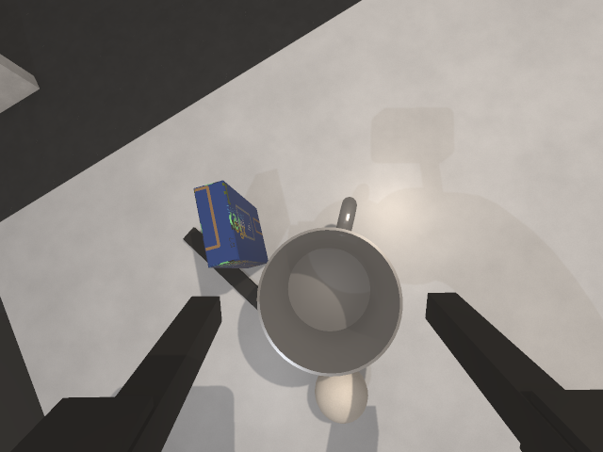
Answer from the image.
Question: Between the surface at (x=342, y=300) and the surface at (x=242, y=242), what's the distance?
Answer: 10.4 cm

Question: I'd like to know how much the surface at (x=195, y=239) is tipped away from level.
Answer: 0 degrees

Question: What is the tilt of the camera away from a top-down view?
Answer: 10 degrees

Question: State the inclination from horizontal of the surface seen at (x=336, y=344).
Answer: 87 degrees

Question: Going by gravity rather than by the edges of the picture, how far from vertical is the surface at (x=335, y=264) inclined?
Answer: 90 degrees

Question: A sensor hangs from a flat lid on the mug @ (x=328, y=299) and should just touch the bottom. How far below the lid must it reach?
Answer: 8.9 cm

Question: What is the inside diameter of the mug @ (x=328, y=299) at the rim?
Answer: 7.6 cm

